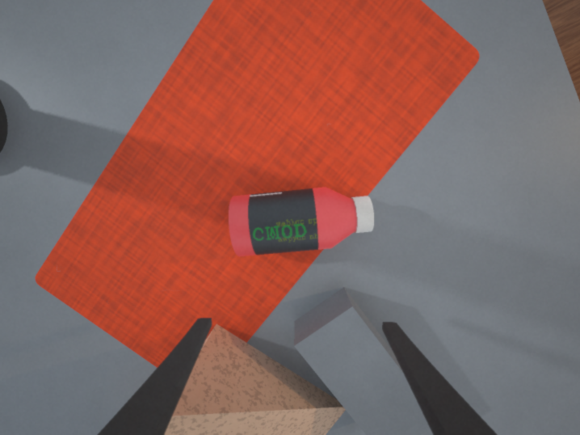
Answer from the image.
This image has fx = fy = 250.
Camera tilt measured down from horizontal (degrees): 82°
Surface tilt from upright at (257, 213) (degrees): 62°
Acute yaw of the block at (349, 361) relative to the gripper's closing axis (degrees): 52°
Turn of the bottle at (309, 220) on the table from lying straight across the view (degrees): 6°
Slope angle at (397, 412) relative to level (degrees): 0°
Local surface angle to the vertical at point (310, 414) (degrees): 58°
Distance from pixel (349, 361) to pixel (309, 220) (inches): 5.1 inches
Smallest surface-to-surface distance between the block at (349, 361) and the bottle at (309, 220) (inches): 2.0 inches
